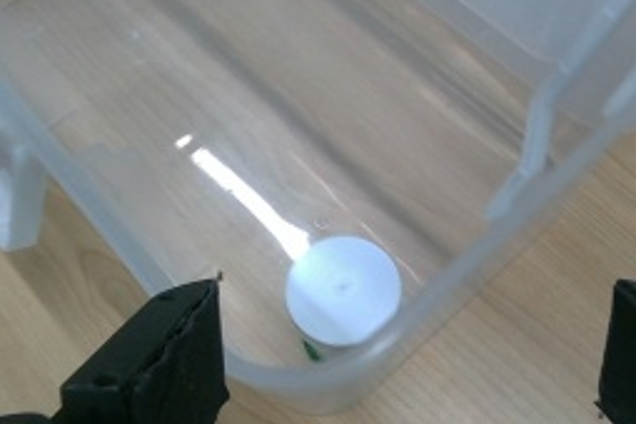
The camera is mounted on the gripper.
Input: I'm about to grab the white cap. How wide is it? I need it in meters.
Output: Roughly 0.040 m
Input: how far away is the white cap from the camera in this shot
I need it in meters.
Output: Roughly 0.188 m
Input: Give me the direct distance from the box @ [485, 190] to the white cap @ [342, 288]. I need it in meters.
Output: Roughly 0.111 m
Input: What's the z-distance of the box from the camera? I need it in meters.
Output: Roughly 0.263 m
